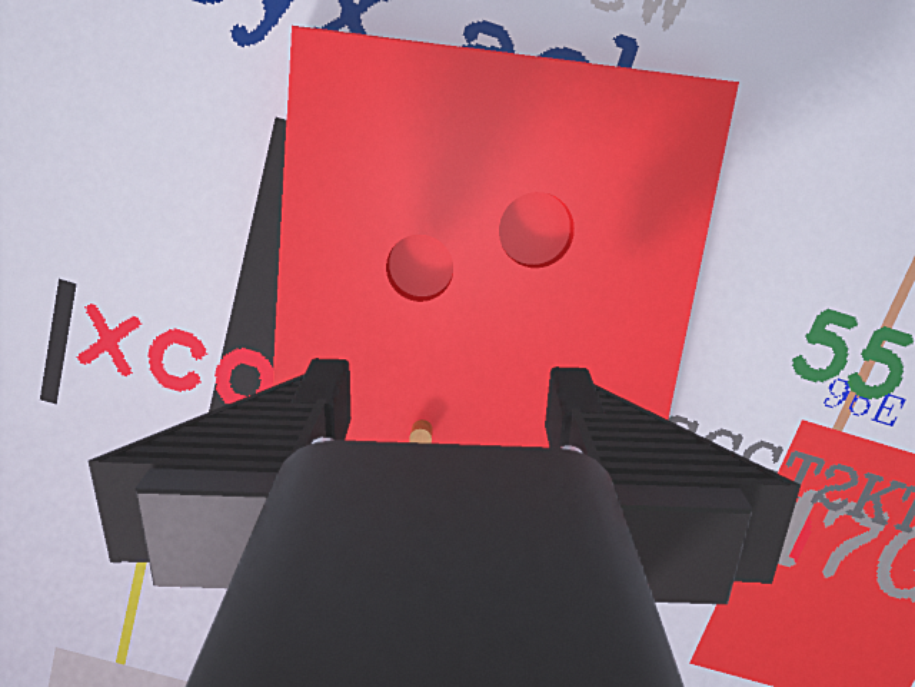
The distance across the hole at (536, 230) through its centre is 1.9 centimeters.
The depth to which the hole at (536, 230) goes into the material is 0.7 centimeters.
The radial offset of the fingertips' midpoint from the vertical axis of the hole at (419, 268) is 2.4 centimeters.
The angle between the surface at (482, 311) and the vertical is 90°.
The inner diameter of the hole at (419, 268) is 1.8 centimeters.
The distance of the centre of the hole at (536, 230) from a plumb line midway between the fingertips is 3.9 centimeters.
